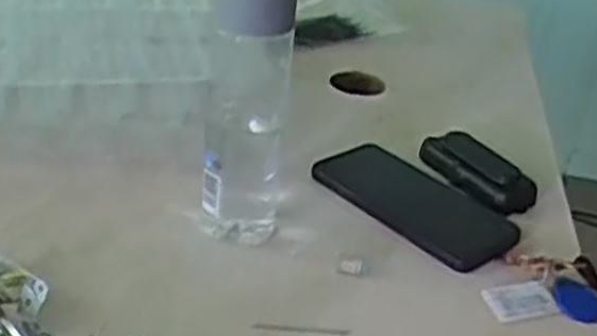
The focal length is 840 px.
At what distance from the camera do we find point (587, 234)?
2.578 m

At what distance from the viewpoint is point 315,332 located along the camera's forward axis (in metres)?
0.541

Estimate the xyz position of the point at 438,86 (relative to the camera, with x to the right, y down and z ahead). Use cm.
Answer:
(16.3, -9.4, 97.4)

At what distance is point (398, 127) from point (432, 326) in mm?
304

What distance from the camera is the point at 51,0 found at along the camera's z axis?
0.840m

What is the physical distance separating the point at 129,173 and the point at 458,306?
0.273 m

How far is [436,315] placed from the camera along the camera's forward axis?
22.39 inches

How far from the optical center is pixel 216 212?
1.968 feet

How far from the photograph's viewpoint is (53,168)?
2.156 feet

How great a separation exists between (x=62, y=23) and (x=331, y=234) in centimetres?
36.9

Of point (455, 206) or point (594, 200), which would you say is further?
point (594, 200)

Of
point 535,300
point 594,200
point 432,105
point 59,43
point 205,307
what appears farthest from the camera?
point 594,200

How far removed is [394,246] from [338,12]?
1.607 ft

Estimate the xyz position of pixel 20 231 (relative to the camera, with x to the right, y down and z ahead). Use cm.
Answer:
(-19.7, 4.5, 59.4)

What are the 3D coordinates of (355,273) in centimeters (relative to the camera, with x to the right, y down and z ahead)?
(4.1, 7.5, 59.7)

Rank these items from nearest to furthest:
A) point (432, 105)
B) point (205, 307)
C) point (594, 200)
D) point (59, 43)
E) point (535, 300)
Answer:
point (205, 307) < point (535, 300) < point (59, 43) < point (432, 105) < point (594, 200)

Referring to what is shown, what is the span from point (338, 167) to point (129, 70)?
0.685 ft

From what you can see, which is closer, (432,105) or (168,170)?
(168,170)

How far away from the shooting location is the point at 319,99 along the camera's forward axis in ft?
2.844

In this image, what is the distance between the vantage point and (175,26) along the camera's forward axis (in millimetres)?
802

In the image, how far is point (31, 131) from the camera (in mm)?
668

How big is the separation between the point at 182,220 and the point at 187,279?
0.079 m

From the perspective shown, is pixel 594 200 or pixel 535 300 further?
pixel 594 200
